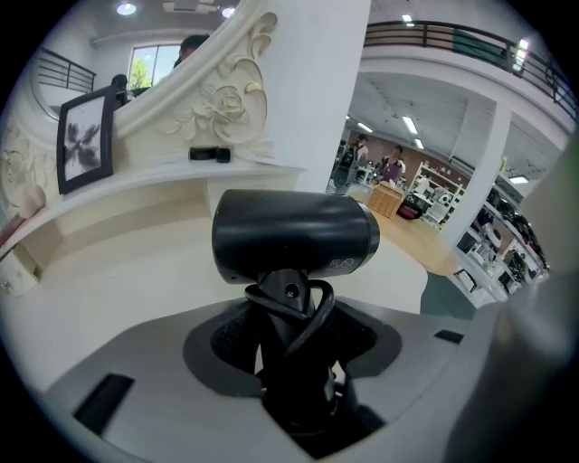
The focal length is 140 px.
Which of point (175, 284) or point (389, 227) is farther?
point (389, 227)

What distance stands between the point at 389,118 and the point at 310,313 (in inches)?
193.53

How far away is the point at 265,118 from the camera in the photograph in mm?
243

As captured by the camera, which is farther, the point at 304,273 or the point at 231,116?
the point at 231,116

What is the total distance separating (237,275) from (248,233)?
0.112 feet

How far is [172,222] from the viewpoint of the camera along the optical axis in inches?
7.30

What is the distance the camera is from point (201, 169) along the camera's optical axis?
14.8cm

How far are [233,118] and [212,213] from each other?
0.618 ft

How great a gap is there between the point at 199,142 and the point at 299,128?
0.861ft

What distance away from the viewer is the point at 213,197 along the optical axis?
18.8 centimetres

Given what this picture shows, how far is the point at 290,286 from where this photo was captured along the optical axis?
8.9 centimetres

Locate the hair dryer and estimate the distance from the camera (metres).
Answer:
(293,237), 0.089 metres

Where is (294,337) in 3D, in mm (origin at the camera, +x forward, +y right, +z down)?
(74, 2, 68)

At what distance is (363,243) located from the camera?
98mm

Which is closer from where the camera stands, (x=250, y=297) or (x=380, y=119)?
(x=250, y=297)

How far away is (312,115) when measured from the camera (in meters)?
0.32

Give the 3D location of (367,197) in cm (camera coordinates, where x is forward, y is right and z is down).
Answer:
(61.1, 37.8, -16.2)

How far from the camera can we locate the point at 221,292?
130 mm
